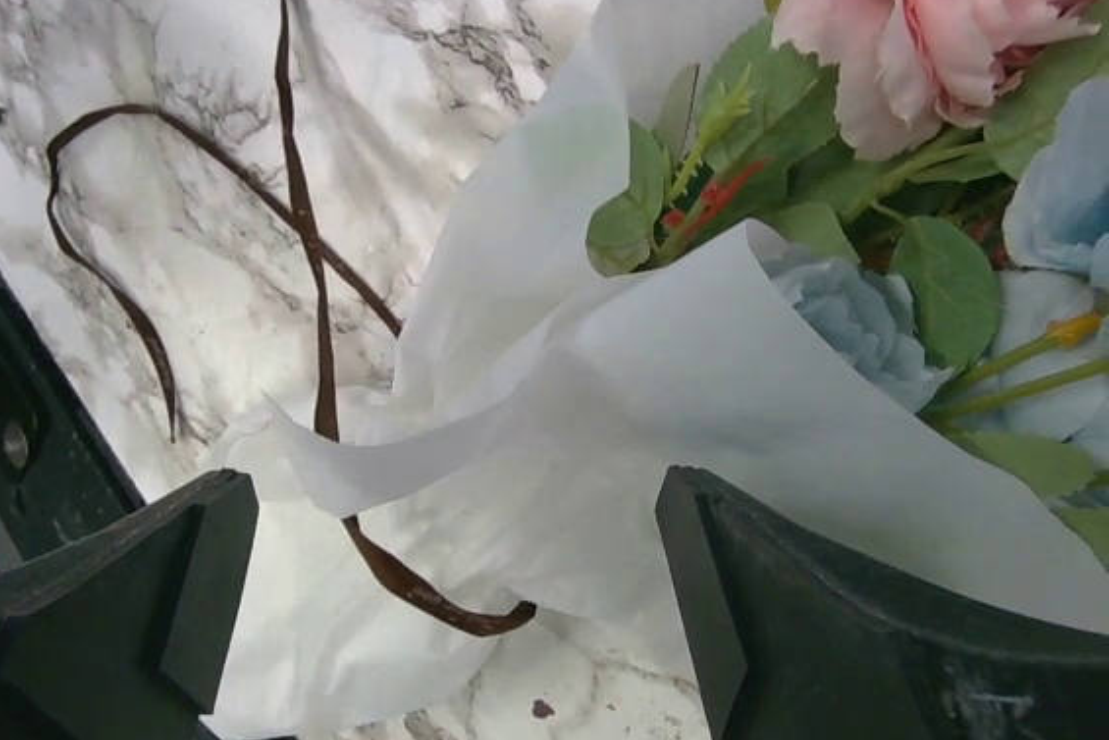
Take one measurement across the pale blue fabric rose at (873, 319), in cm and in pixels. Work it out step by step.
Real size ≈ 4.0 cm
Edge pixels: (801, 248), (939, 385)
Apparent size = √((939 − 801)² + (385 − 248)²) = 194 px
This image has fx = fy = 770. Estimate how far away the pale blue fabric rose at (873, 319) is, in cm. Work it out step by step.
Depth = focal length × real size ÷ apparent size = 770 × 4.0 ÷ 194 = 15.9 cm
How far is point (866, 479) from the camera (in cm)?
14.5
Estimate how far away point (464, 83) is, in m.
0.275
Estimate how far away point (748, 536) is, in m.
0.105
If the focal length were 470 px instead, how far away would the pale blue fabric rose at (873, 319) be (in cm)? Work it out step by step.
Depth = focal length × real size ÷ apparent size = 470 × 4.0 ÷ 194 = 9.7 cm
